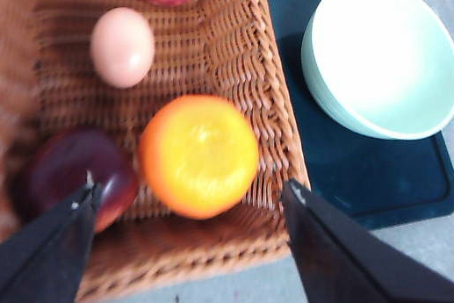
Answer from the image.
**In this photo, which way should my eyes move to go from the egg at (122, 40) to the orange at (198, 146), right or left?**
right

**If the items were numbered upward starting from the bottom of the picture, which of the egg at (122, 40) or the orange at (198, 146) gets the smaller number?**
the orange

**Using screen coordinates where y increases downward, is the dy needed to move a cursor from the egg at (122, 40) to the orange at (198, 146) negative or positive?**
positive

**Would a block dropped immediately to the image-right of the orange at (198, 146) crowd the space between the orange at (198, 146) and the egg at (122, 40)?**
no

